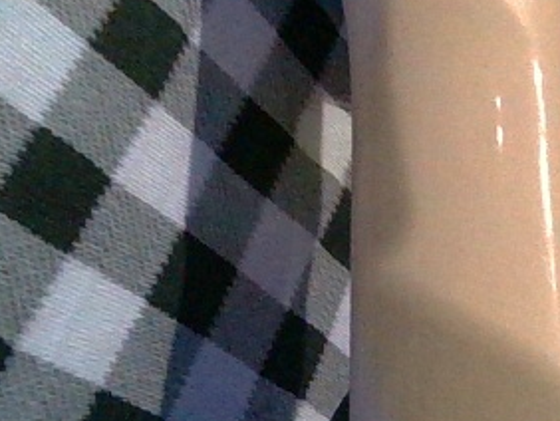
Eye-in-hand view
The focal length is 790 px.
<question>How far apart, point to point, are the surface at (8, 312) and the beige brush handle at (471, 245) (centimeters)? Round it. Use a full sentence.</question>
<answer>Measured in 3D, the distance from the surface at (8, 312) to the beige brush handle at (471, 245) is 5 cm.</answer>
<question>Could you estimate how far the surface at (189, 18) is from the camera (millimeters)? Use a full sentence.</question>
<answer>The z-distance from the camera to the surface at (189, 18) is 104 mm.</answer>
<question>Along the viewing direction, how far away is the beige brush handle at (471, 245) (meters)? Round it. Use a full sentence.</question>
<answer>Along the camera's viewing axis, the beige brush handle at (471, 245) is 0.07 m out.</answer>
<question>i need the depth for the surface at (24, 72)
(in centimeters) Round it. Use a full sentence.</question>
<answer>The surface at (24, 72) sits 9 cm from the camera.</answer>
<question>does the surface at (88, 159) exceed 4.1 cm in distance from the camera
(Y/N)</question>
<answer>Y</answer>
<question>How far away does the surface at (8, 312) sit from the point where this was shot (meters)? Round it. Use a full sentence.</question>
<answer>The surface at (8, 312) lies at roughly 0.09 m from the camera.</answer>
